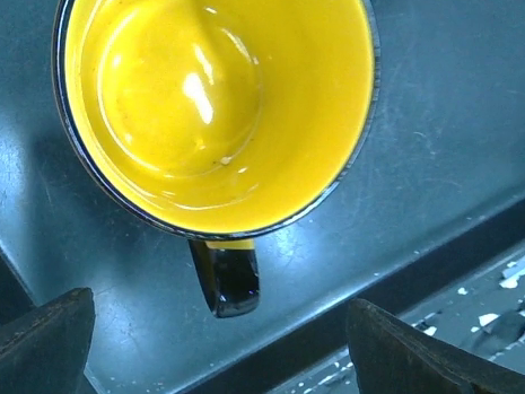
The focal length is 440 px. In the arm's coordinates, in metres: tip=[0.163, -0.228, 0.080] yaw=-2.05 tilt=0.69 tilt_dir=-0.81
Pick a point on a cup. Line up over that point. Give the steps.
Cup: at (213, 87)
Going straight down, the gripper lands at: (183, 255)
Error right in the image ≈ 0.007 m
Error up in the image ≈ 0.075 m
Image right, in the arm's axes = (cos(yaw), sin(yaw)) = (cos(-2.05), sin(-2.05)) = (-0.461, -0.887)
Image up, in the arm's axes = (-sin(yaw), cos(yaw)) = (0.887, -0.461)
Move = error right × image right + error up × image up = 0.007 × (-0.461, -0.887) + 0.075 × (0.887, -0.461) = (0.063, -0.041) m
Goal = tip + move = (0.163, -0.228) + (0.063, -0.041) = (0.226, -0.269) m
Length of the move = √(0.063² + (-0.041)²) = 0.075 m
Lined up to begin with (within 0.02 m)? 0.075 ≥ 0.02, so no
